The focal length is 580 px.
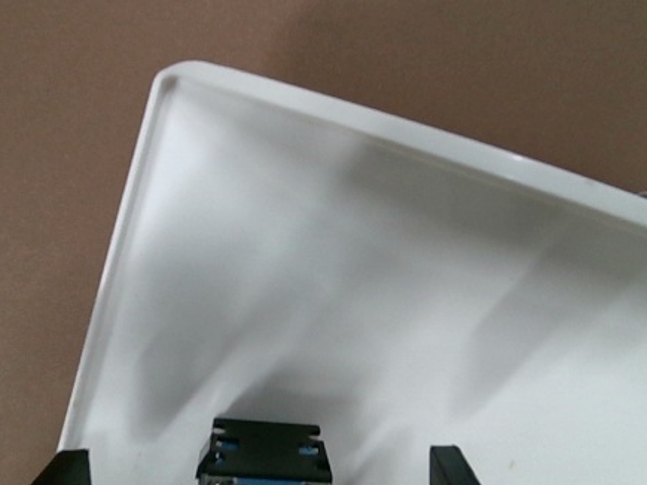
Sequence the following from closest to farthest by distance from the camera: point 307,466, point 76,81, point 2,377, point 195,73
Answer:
point 195,73 < point 307,466 < point 76,81 < point 2,377

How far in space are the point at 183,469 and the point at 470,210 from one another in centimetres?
11.5

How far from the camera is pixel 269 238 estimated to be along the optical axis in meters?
0.159

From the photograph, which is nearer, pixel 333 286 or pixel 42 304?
pixel 333 286

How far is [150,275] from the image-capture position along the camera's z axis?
0.514ft

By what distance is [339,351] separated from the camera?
0.170m

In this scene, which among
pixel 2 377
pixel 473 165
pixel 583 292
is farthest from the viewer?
pixel 2 377

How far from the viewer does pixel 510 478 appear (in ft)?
0.611

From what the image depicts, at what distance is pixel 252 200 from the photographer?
0.156m

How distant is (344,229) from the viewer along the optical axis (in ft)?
0.530

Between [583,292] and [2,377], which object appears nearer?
[583,292]

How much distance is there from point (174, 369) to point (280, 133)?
7.4 centimetres

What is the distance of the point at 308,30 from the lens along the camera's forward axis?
221 millimetres

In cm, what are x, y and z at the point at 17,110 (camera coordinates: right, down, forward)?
(-11.7, -5.0, 21.4)

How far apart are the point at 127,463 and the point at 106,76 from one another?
14.0 centimetres

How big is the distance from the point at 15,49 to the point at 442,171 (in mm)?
164

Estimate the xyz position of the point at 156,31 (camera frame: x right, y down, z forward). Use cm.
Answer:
(-6.3, -7.9, 21.4)

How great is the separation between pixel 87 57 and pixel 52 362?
4.96 inches

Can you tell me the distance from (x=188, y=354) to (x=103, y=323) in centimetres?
2.5

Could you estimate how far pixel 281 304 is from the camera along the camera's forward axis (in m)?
0.165

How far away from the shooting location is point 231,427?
0.545ft

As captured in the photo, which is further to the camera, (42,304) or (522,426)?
(42,304)

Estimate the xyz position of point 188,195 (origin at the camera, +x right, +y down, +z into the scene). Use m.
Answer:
(-0.036, -0.012, 0.152)
